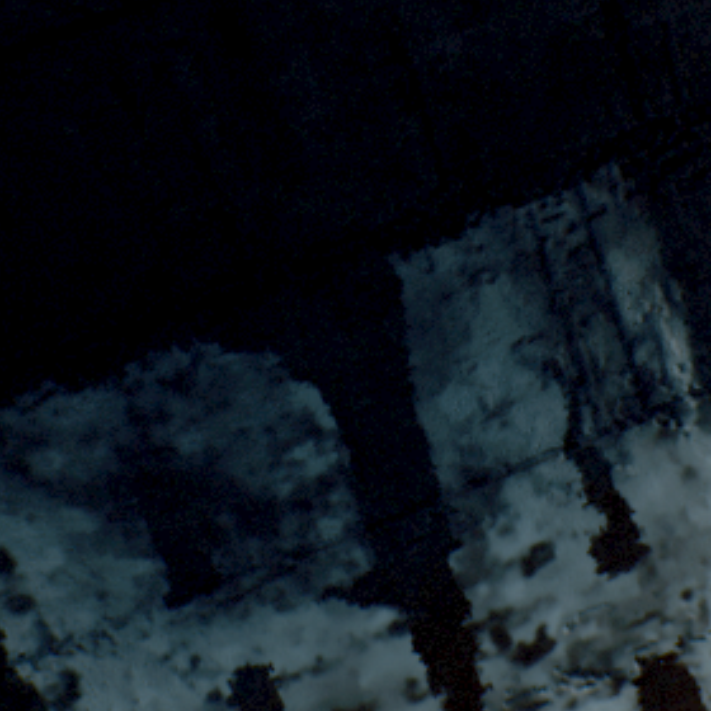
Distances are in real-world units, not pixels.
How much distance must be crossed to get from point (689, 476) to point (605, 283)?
11.5 inches

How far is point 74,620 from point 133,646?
0.25ft

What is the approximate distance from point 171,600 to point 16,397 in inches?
12.4

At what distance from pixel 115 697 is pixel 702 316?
2.80 feet

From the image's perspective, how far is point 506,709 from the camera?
1.19m

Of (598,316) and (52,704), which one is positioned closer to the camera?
(598,316)

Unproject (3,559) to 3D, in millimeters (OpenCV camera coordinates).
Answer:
(-406, 222, 1006)

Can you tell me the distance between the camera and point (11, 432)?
3.10ft

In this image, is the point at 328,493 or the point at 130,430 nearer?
the point at 130,430

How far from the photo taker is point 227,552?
1.04m

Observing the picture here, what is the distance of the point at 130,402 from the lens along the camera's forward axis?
3.11 ft

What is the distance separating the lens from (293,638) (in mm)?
1100

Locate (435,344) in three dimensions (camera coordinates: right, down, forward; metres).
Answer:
(0.09, -0.02, 0.97)

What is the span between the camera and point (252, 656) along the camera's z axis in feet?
3.62

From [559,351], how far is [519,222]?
6.7 inches

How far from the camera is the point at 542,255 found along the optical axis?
939 millimetres

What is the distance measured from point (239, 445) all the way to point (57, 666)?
1.16ft

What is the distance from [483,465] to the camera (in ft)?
3.41

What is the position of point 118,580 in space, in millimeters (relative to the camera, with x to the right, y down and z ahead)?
(-281, 251, 1036)

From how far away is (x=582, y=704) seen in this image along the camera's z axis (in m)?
1.20
